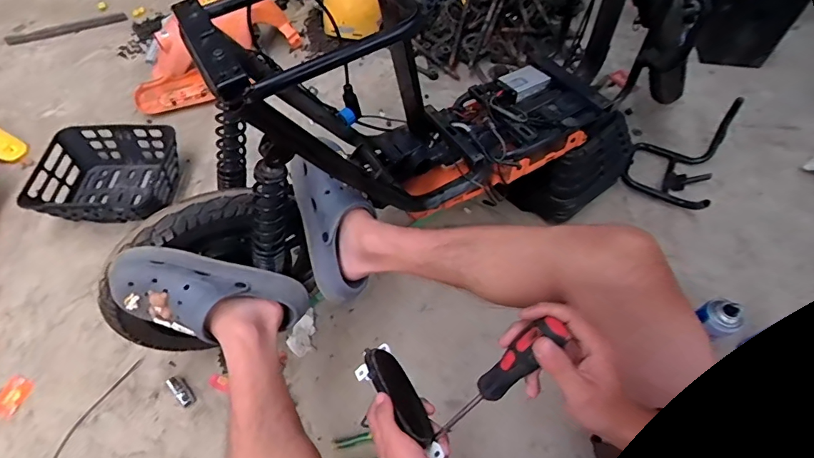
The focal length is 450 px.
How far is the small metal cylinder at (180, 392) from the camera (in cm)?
89.6
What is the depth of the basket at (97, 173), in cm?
115.1
